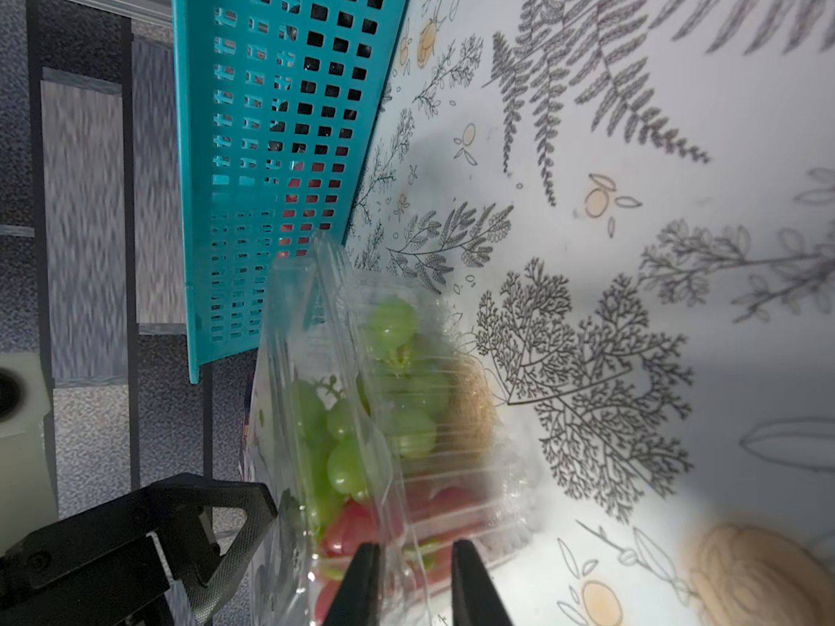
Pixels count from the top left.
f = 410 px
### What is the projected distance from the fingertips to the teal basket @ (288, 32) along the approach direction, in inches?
6.8 inches

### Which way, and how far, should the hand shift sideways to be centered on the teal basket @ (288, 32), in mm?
60 millimeters left

